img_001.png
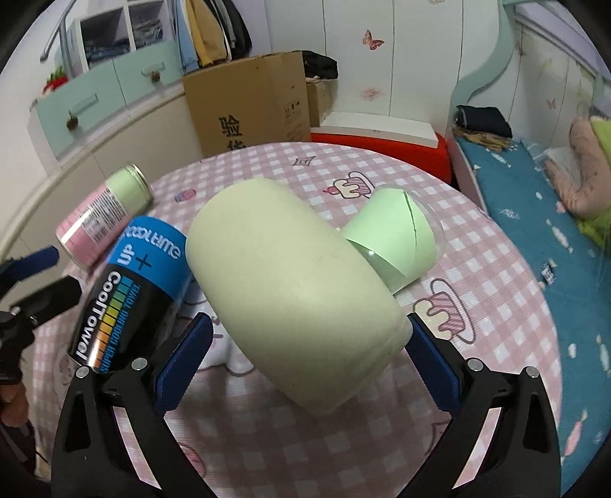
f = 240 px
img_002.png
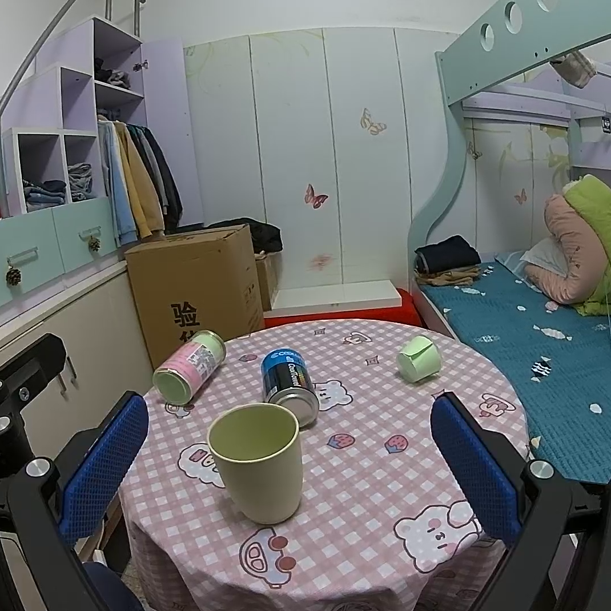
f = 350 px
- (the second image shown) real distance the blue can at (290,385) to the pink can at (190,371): 169 mm
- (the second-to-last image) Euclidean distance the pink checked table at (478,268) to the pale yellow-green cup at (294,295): 164 mm
